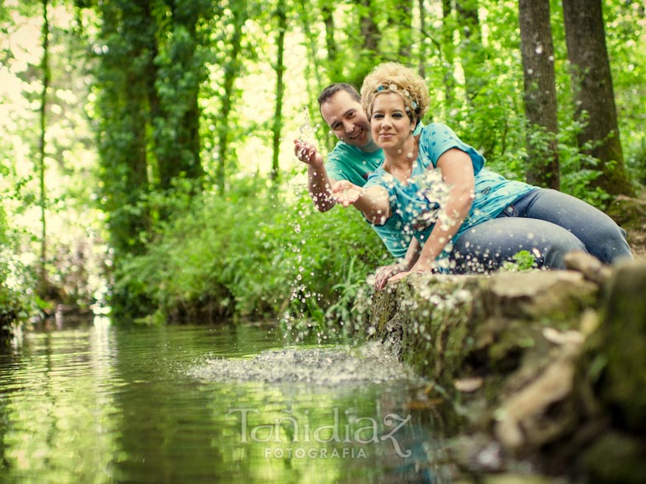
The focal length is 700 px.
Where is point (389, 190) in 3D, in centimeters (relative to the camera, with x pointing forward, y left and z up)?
(486, -46, 36)

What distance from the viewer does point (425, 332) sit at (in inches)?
141

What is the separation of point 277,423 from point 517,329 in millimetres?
1066

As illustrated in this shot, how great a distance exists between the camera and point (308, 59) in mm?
22467

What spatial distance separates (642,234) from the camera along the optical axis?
8903mm

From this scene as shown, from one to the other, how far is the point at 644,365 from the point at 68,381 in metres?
3.86

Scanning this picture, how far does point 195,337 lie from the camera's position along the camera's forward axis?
8.28m

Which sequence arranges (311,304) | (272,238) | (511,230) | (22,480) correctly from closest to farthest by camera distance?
(22,480), (511,230), (311,304), (272,238)

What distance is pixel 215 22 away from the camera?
20.5m

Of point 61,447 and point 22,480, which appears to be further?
point 61,447

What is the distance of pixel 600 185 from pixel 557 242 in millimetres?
6248

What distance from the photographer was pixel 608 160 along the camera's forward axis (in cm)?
1003

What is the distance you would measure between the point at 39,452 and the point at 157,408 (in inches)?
30.5

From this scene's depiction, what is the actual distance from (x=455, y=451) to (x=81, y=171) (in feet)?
95.2

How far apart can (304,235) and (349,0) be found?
15.3 ft

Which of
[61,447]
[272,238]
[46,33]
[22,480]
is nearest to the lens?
[22,480]

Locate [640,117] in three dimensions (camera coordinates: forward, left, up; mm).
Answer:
(18493, -8422, 3298)

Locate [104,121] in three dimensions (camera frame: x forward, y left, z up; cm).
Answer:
(2117, 663, 369)

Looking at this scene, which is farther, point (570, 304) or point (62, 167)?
point (62, 167)

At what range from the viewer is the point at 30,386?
4.43 metres

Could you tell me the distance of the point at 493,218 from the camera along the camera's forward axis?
4730mm

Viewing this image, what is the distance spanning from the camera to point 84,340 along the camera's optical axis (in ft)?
30.4

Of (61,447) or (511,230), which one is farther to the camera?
(511,230)
